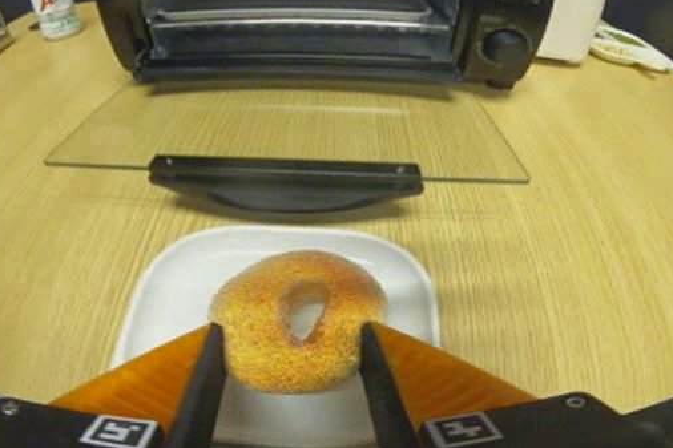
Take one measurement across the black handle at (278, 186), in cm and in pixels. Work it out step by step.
Actual size ≈ 14.8 cm
Endpoints: (150, 182), (422, 191)
Apparent size = sqrt((422 - 150)^2 + (191 - 182)^2) = 272 px
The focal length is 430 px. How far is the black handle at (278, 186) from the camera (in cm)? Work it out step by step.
Depth = focal length * actual size / apparent size = 430 * 14.8 / 272 = 23.4 cm
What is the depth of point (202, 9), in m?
0.353
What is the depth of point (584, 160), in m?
0.277
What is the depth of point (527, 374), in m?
0.156
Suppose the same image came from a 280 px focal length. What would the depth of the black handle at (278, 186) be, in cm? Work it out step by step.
Depth = focal length * actual size / apparent size = 280 * 14.8 / 272 = 15.2 cm
